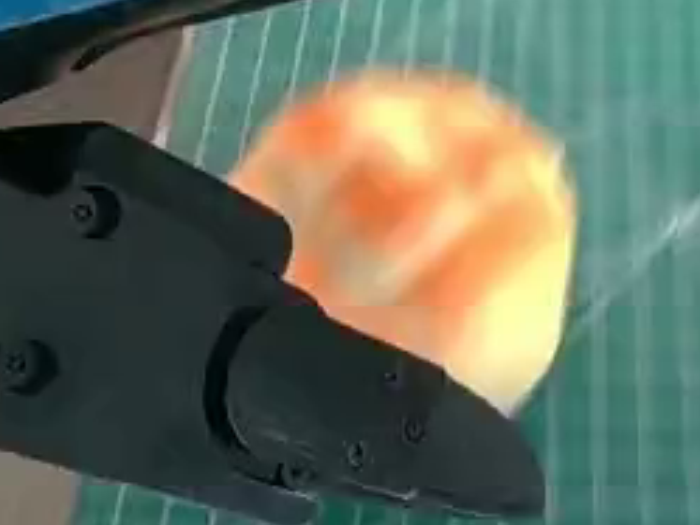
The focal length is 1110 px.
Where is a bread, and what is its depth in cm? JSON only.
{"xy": [423, 200], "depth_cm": 20.0}
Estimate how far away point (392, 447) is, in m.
0.11
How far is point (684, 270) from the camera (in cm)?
24.4
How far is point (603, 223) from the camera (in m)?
0.25
